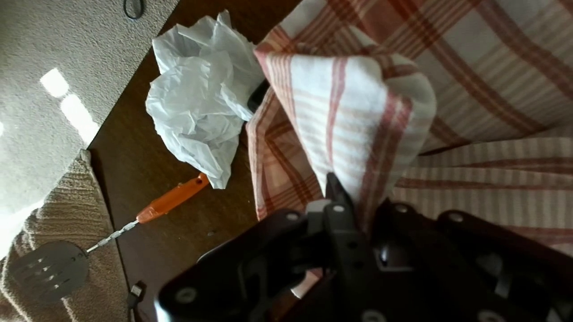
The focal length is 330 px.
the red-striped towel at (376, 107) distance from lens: 12 cm
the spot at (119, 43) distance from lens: 124 cm
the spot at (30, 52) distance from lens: 140 cm
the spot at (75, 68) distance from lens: 134 cm
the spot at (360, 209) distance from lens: 14 cm
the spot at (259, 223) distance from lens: 12 cm
